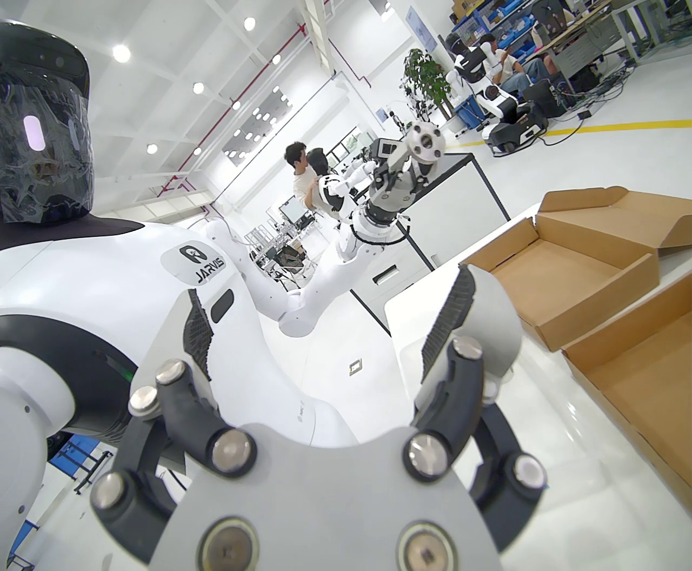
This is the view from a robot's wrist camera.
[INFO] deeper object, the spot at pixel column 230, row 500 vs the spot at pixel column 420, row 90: spot at pixel column 420, row 90
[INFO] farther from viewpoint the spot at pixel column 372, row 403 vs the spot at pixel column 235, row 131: spot at pixel column 235, row 131
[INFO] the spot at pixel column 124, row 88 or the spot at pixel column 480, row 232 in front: spot at pixel column 480, row 232
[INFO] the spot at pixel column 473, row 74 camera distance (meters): 3.00
